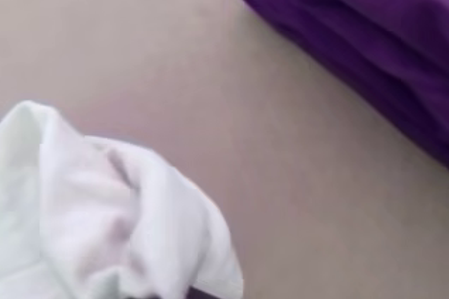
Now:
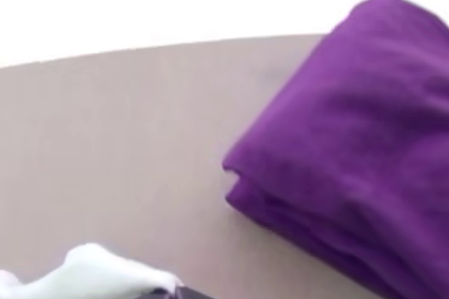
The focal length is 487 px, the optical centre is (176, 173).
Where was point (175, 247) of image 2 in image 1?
[172, 53]
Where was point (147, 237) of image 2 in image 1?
[128, 33]
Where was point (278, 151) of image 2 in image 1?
out of view
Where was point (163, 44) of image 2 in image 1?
out of view
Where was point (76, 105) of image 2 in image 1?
out of view
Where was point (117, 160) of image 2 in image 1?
out of view
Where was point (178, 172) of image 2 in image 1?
out of view
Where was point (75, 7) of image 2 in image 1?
out of view
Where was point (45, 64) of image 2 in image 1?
out of view
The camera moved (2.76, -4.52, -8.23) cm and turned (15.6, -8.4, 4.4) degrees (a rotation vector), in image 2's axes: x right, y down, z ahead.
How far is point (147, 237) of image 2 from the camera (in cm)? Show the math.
Same point in image 1: (128, 33)
Lens distortion: too large to triangulate
Depth by eye ≈ 31.7 cm
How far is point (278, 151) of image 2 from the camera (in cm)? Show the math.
Same point in image 1: out of view, so can't triangulate
Depth by eye ≈ 26.2 cm
